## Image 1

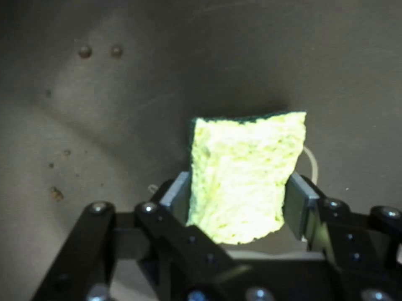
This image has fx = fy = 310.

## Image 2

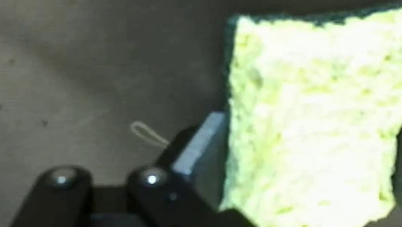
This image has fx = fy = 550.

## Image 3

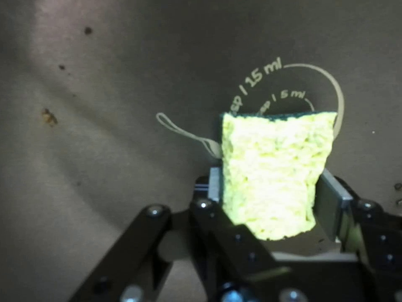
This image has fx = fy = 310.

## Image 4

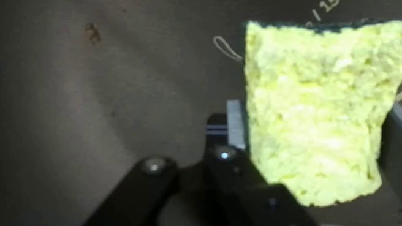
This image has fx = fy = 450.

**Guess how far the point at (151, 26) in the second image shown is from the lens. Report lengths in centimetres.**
14.5 cm.

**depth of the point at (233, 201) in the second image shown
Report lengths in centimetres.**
10.7 cm.

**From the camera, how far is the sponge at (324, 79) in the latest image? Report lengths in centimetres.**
14.5 cm.

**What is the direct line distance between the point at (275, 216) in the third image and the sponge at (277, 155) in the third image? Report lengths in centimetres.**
3.2 cm.

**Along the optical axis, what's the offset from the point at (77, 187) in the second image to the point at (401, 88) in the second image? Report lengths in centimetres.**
2.5 cm.

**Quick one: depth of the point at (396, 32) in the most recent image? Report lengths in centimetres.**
14.1 cm.

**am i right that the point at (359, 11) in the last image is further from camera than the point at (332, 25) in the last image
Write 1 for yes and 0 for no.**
1

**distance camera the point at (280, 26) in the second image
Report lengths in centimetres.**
13.4 cm.

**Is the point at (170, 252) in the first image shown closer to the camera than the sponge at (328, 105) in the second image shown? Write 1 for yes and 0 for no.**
1

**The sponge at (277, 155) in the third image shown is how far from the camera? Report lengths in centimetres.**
14.1 cm.

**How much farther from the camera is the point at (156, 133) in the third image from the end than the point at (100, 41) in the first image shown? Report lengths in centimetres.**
4.1 cm.

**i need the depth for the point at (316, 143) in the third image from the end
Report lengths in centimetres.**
14.5 cm.

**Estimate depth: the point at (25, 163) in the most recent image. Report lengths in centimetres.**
19.1 cm.

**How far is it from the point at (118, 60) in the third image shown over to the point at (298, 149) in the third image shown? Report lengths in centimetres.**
9.0 cm.

